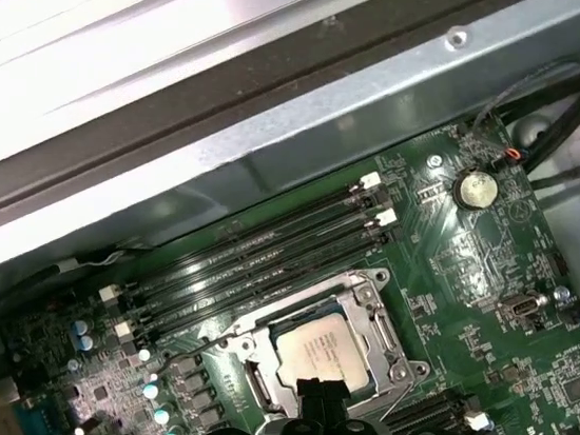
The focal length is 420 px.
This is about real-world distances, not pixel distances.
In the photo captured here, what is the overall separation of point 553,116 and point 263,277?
0.635ft

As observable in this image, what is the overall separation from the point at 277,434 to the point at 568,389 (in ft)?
0.65

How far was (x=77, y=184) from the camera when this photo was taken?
83 mm

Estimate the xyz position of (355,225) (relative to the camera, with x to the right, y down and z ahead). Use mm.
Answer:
(36, 5, 224)

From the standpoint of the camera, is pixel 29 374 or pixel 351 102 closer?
pixel 351 102

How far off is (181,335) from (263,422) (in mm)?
66

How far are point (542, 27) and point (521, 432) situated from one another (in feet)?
0.73

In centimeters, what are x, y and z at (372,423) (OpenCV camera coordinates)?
(2.3, 5.7, 11.2)

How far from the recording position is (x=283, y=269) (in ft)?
0.75

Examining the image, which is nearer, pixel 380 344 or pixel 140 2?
pixel 380 344

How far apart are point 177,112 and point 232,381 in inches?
7.17

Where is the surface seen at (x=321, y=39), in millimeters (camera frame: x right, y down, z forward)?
(6, -34, 82)

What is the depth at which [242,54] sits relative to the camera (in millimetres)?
82

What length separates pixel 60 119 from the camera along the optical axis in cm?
25.9

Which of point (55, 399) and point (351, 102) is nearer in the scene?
point (351, 102)

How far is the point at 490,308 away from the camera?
0.22 m

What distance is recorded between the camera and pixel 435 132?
227 millimetres

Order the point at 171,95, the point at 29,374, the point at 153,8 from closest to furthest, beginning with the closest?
the point at 171,95, the point at 29,374, the point at 153,8

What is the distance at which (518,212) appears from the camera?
227 millimetres

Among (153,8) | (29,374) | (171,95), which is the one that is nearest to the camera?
(171,95)

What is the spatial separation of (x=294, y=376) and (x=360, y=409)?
0.133 ft

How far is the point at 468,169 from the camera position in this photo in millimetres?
223

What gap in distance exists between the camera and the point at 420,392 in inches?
8.76
